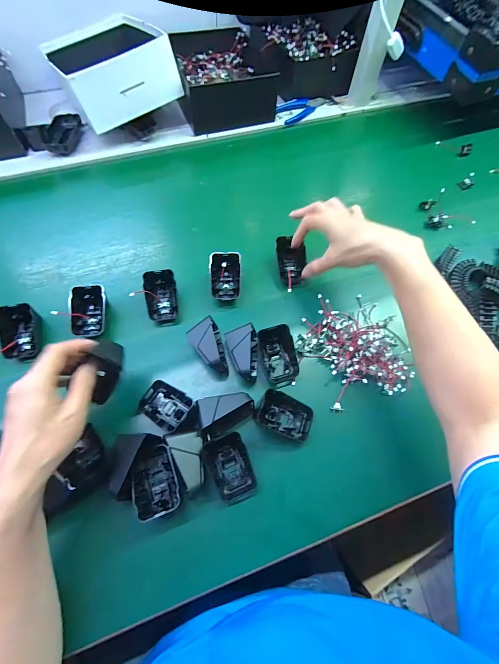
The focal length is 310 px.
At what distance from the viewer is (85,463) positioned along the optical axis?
0.353 meters

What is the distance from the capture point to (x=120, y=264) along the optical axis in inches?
19.28

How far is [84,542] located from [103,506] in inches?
1.39

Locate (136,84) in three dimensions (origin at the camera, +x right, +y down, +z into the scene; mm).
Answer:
(-201, -438, 547)

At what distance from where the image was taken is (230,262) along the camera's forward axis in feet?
1.470

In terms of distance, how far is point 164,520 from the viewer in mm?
338

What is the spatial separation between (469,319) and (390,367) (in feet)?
0.410

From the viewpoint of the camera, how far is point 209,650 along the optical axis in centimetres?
22.5

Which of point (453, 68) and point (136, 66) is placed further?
point (453, 68)

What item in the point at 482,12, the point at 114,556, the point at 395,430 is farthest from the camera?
the point at 482,12

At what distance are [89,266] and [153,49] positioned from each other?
400 millimetres

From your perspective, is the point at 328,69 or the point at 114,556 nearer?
the point at 114,556

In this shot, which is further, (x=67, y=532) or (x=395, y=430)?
(x=395, y=430)

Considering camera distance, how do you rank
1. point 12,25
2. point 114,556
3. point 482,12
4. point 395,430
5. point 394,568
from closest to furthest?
point 114,556 → point 395,430 → point 394,568 → point 482,12 → point 12,25

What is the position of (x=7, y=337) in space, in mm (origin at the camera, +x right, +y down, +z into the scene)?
(-318, 7, 408)

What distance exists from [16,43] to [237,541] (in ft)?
4.231

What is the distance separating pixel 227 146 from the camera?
25.81 inches

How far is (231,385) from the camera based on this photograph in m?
0.400

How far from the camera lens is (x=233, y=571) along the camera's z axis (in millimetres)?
327

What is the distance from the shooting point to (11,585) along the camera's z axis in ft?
0.787

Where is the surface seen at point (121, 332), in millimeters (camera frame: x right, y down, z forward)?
(-180, 1, 437)

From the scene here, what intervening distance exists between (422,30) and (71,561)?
1.066 meters

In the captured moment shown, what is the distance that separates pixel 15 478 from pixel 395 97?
99.2 cm
